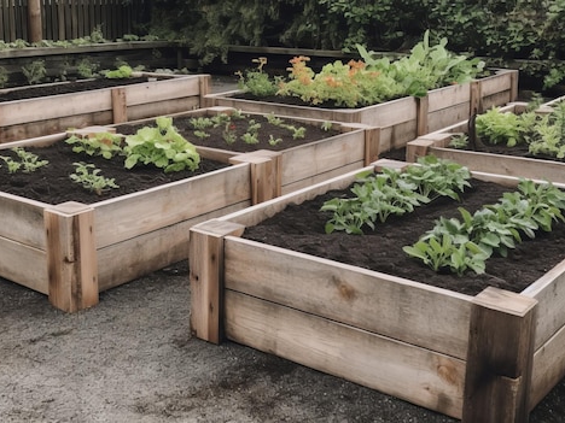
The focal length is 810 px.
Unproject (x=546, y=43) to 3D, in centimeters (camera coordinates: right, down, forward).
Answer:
(325, -207, 1008)

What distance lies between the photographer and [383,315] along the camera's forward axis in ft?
10.5

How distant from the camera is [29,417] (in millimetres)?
3077

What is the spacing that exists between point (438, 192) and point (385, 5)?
7.11 meters

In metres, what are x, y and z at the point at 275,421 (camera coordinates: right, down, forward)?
(-0.03, 0.80, 3.09)

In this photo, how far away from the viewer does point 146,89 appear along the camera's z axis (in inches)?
327

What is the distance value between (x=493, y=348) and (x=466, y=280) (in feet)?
1.54

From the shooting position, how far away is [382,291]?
3.18m

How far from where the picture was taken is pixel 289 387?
3348mm

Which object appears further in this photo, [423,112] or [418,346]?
[423,112]

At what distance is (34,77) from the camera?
976cm

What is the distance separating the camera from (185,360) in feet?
11.7

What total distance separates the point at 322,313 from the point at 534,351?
84cm

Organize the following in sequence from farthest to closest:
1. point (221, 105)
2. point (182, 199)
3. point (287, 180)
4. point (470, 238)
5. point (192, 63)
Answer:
point (192, 63), point (221, 105), point (287, 180), point (182, 199), point (470, 238)

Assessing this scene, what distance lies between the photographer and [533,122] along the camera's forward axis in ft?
19.7

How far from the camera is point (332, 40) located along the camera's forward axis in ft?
38.6

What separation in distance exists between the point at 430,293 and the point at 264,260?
0.77m

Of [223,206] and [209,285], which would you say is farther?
[223,206]

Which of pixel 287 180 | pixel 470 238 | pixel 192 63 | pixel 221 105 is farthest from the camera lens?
pixel 192 63

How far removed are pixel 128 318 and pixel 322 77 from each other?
3857 millimetres

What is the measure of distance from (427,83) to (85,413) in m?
5.57

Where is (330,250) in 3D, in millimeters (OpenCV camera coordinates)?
(214, 174, 3646)

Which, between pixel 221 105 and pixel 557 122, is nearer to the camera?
pixel 557 122
